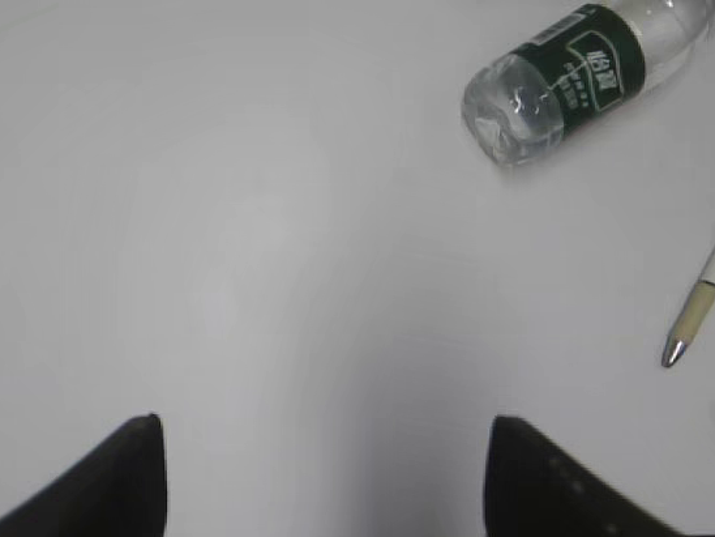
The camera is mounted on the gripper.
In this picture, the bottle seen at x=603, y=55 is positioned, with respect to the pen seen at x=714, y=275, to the left.
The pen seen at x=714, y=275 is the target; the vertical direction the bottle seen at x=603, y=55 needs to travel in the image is down.
